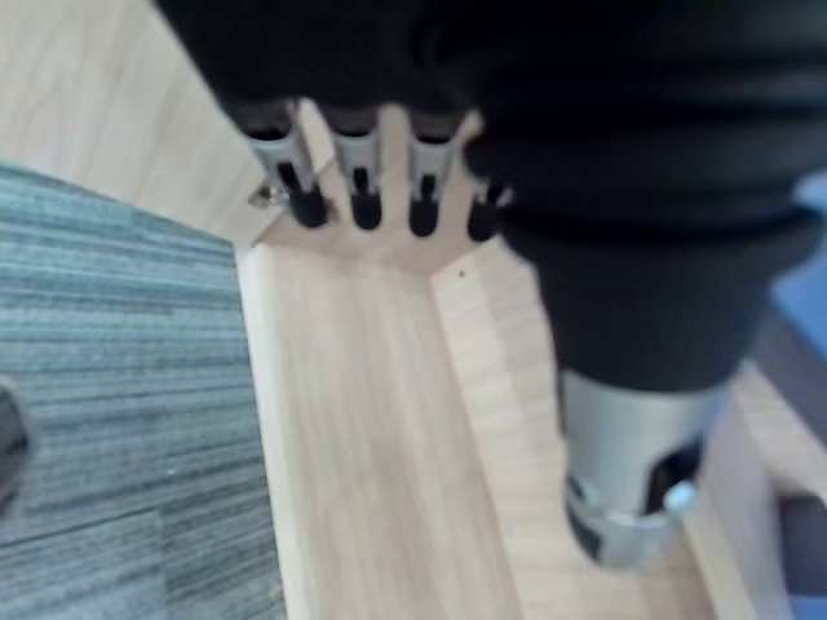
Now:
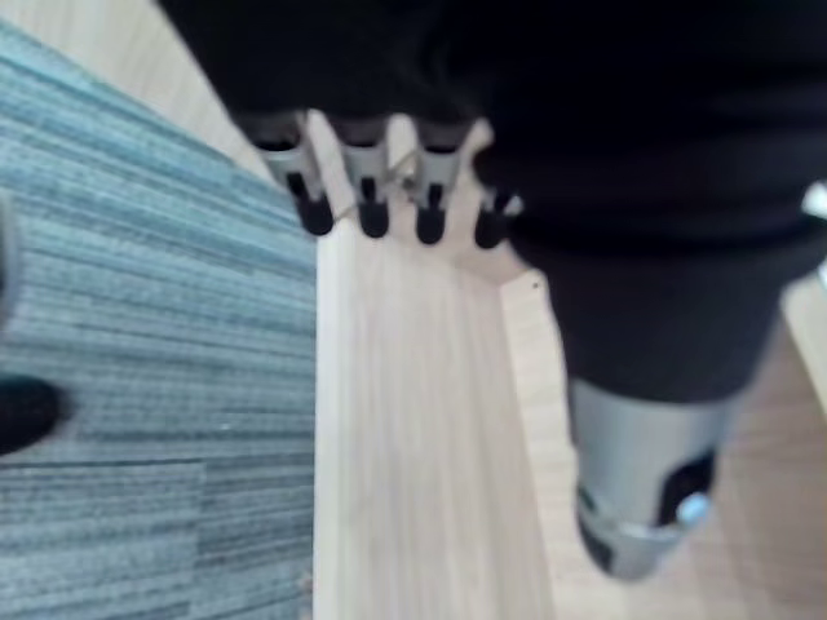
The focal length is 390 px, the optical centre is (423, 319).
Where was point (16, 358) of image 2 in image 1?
out of view
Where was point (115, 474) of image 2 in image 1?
[71, 540]
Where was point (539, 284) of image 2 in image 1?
[466, 272]
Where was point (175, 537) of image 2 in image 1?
[142, 583]
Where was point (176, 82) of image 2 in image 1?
[50, 142]
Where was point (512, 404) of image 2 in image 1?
[453, 388]
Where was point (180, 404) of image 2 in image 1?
[121, 460]
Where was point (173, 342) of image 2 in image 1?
[102, 401]
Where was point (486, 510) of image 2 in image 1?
[438, 491]
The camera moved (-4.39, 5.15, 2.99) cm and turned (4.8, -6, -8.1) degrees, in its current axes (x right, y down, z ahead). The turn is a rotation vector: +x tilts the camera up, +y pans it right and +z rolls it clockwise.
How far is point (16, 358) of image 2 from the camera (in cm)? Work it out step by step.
In image 1: out of view, so can't triangulate
Estimated depth ≈ 31.9 cm
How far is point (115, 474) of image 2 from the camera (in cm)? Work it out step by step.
In image 1: (71, 540)
Lens distortion: small
With the camera's turn undone = (71, 540) rotated by (-4.8, 6, 8.1) degrees = (98, 515)
Parallax in y = 515 - 474 = 41 px
Pixels from centre = 515 - 319 = 196 px
Depth = (focal length × move down - pixels from centre × move ahead) / parallax = (390 × 5.15 - 196 × 2.99) / 41 = (2008.5 - 586.04) / 41 = 1422.46 / 41 = 34.7 cm
